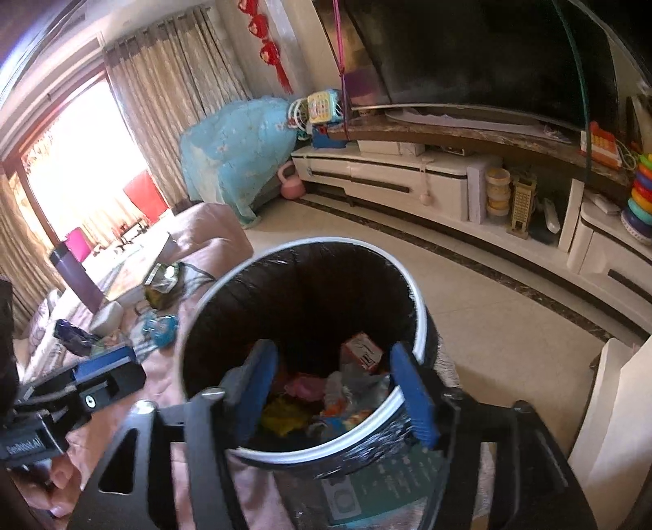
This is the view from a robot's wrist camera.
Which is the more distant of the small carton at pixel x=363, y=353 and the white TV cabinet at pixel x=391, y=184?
the white TV cabinet
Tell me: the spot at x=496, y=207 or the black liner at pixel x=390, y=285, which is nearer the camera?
the black liner at pixel x=390, y=285
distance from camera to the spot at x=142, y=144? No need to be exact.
151 centimeters
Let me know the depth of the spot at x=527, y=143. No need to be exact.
49 centimeters
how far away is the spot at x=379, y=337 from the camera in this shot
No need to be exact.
27 centimeters
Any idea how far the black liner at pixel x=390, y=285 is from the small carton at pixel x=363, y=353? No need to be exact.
10 centimeters
